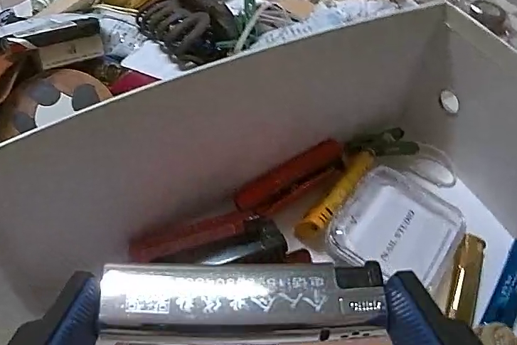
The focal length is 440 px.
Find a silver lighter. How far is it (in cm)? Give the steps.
Location: (242, 299)
Endpoints: (241, 265), (242, 343)
Size in the image = √((242 − 241)² + (343 − 265)²) = 78 px
Physical size ≈ 2.1 cm
Depth = focal length × physical size ÷ size in the image = 440 × 2.1 ÷ 78 = 11.8 cm
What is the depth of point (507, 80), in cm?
24.4
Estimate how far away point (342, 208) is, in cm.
26.0
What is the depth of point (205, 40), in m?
0.34
